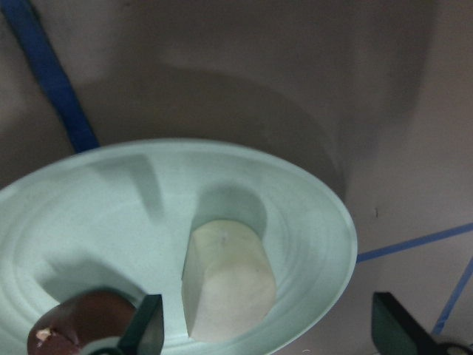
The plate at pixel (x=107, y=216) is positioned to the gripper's left.
